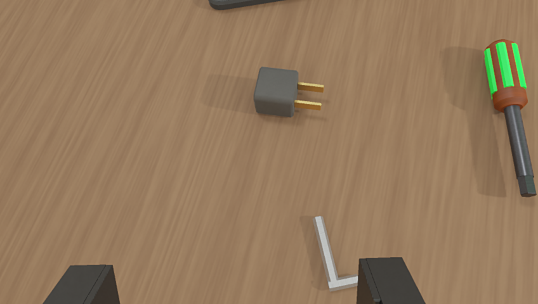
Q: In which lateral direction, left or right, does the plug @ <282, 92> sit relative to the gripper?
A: right
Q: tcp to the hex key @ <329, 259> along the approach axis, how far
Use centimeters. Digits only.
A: 9.4
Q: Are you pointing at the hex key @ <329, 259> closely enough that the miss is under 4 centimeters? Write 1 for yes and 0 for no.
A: 0
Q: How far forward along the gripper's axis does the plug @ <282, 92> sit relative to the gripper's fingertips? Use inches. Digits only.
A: 5.9
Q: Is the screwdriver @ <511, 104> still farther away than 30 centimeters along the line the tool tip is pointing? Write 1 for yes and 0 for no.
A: 0
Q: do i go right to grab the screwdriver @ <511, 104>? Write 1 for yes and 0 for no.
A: 1
